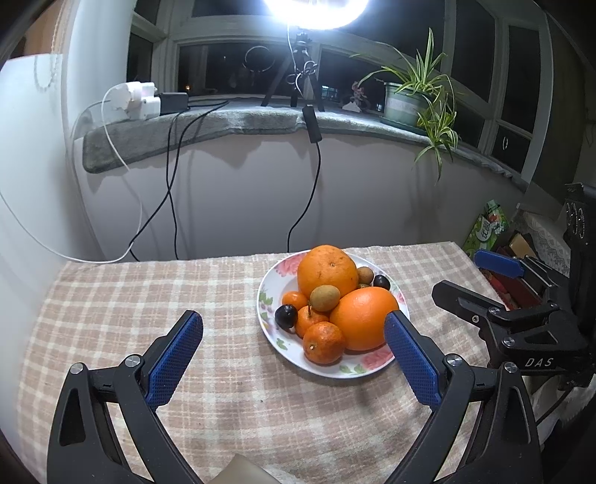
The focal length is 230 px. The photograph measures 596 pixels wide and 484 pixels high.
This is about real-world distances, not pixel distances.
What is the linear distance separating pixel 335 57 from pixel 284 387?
49.10 inches

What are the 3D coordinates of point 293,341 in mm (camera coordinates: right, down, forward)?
(0, 95, 219)

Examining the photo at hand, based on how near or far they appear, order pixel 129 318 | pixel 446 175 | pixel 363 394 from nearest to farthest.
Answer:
pixel 363 394
pixel 129 318
pixel 446 175

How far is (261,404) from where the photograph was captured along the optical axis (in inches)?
6.98

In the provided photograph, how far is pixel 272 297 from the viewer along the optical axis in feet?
0.831

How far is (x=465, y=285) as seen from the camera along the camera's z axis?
0.331 meters

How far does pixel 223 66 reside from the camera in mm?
815

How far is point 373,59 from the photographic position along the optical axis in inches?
30.92

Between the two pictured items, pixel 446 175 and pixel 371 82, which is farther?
pixel 371 82

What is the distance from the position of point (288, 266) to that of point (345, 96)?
1052mm

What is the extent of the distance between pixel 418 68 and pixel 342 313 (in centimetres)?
63.5

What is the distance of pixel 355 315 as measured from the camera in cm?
20.2

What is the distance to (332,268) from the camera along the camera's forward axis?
245mm

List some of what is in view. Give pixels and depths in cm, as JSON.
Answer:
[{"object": "potted plant", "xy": [414, 101], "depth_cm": 40.7}, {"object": "tripod light", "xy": [298, 86], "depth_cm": 34.5}, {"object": "grey padded sill", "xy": [242, 123], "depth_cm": 33.1}, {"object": "checked tablecloth", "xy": [149, 298], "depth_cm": 25.0}, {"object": "flowered white plate", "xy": [262, 298], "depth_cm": 24.0}]

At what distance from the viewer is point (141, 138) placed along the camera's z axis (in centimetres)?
30.0

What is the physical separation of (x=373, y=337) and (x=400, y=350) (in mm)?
121

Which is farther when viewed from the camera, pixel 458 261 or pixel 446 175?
pixel 446 175

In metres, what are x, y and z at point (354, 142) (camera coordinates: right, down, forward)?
(0.119, -0.208, 0.408)
